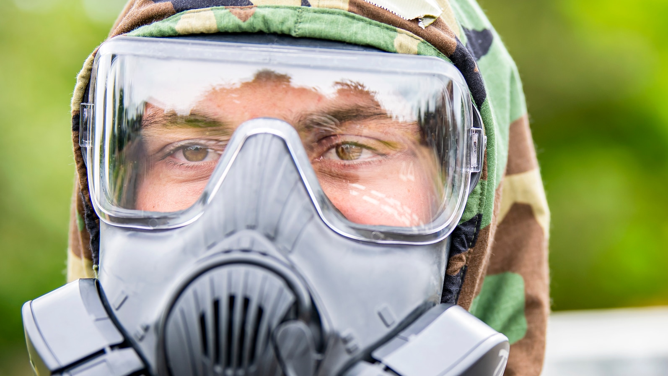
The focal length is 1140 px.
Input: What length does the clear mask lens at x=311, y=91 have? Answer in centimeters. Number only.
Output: 16.5
